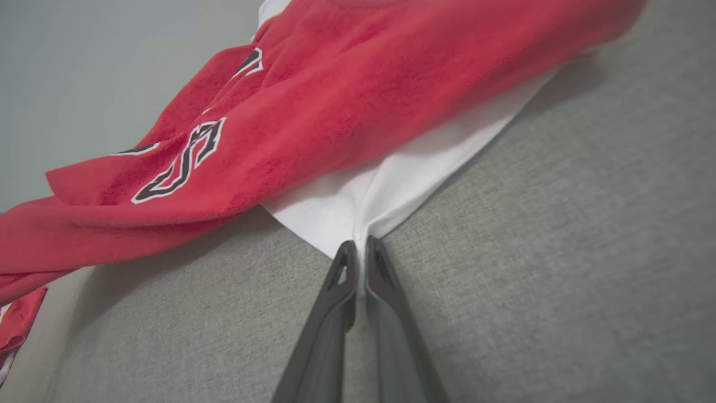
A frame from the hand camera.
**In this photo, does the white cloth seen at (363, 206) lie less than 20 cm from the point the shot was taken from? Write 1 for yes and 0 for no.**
1

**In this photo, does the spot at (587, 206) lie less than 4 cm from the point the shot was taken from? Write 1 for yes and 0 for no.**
0

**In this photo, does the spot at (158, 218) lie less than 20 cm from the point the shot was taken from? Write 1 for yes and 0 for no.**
1

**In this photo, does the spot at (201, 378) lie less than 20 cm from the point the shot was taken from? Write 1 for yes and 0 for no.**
1

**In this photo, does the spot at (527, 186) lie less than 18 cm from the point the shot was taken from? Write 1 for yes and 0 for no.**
1

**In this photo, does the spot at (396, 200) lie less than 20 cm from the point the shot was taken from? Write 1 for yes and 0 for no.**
1

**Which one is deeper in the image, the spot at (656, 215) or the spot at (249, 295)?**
The spot at (249, 295).

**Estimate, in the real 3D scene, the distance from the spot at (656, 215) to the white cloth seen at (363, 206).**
Approximately 7.7 cm.

